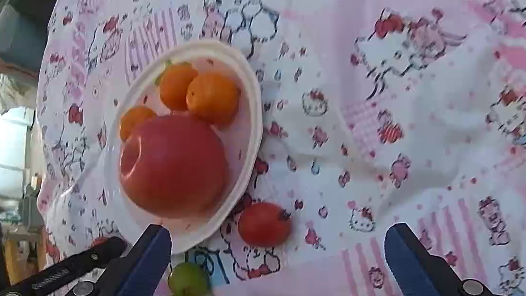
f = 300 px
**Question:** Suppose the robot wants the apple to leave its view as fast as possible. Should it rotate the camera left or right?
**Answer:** right

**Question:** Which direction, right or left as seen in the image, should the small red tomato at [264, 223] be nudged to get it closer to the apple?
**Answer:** left

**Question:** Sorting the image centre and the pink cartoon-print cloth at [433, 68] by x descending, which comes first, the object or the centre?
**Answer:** the object

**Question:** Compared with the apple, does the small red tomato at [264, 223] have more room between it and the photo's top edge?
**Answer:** yes

